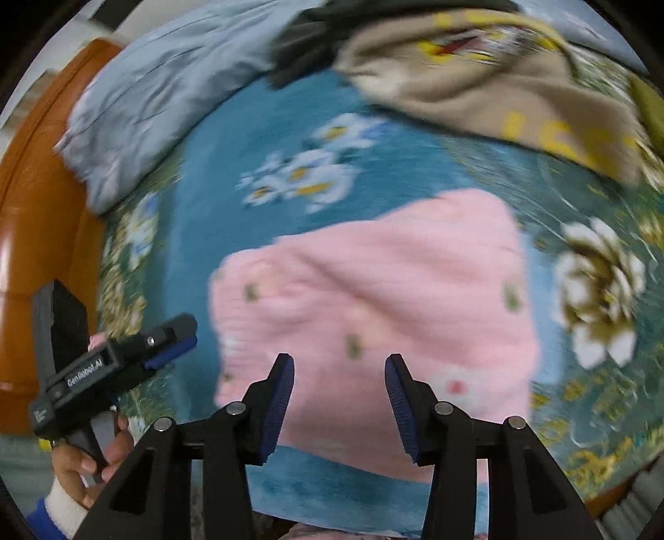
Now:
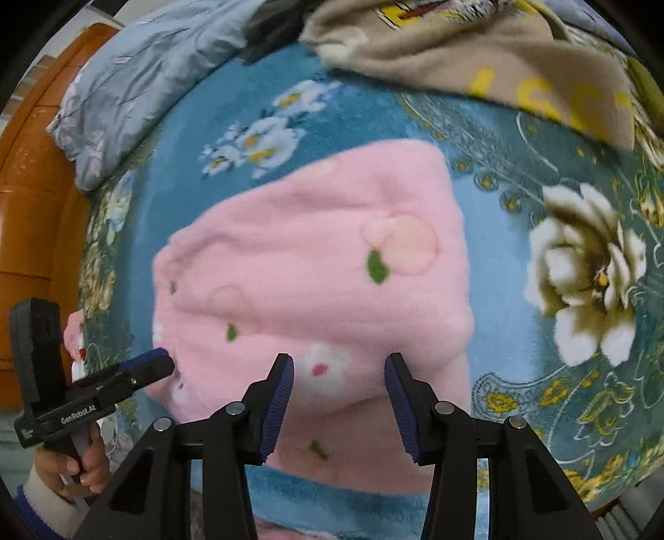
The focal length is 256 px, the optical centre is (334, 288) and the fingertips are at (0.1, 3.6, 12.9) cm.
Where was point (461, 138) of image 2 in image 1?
[499, 183]
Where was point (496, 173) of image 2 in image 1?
[528, 215]
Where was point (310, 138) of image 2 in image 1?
[364, 176]
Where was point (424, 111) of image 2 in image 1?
[466, 156]
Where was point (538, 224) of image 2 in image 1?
[560, 257]
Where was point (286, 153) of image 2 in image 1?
[342, 190]
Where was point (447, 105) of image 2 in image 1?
[483, 149]
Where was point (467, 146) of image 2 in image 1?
[503, 191]
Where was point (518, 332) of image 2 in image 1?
[546, 344]
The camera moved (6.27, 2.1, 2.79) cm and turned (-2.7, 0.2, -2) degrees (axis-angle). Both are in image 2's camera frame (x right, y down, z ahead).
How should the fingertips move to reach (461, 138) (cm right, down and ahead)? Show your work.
Match in image 1: (499, 183)
Lens distortion: too large to triangulate
Estimated depth ≈ 18.5 cm
Right of the camera ≈ 11.7 cm
Down from the camera ≈ -13.8 cm
Offset = (right, down, depth) - fingertips = (11.7, -13.8, 18.5) - (0.1, 3.6, 12.9) = (11.6, -17.4, 5.6) cm
Would the fingertips close on that exact spot? no
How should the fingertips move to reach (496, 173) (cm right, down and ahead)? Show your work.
Match in image 1: (528, 215)
Lens distortion: too large to triangulate
Estimated depth ≈ 16.9 cm
Right of the camera ≈ 13.8 cm
Down from the camera ≈ -9.8 cm
Offset = (right, down, depth) - fingertips = (13.8, -9.8, 16.9) - (0.1, 3.6, 12.9) = (13.7, -13.4, 4.0) cm
Would the fingertips close on that exact spot? no
